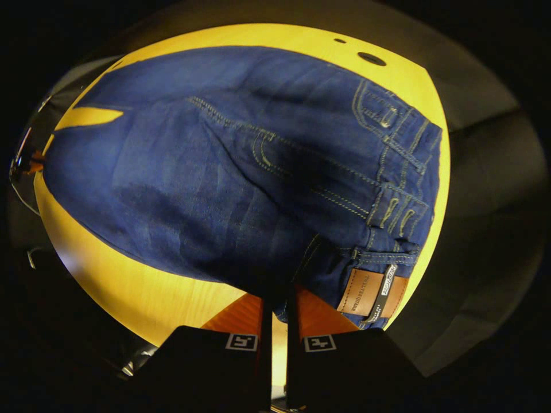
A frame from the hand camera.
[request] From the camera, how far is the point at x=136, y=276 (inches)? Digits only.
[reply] 6
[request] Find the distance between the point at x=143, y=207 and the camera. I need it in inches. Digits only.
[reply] 6
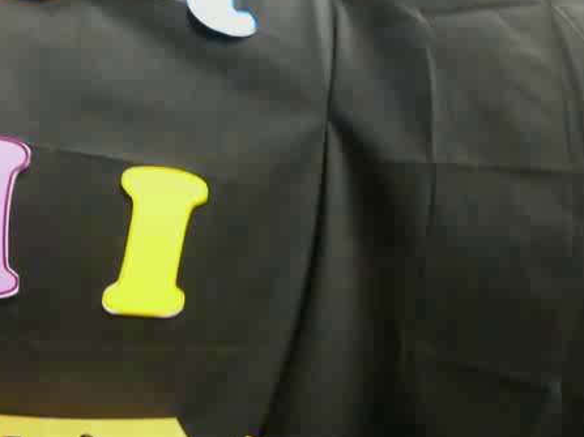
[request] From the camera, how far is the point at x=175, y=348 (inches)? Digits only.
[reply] 35
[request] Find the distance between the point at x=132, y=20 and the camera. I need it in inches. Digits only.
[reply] 32
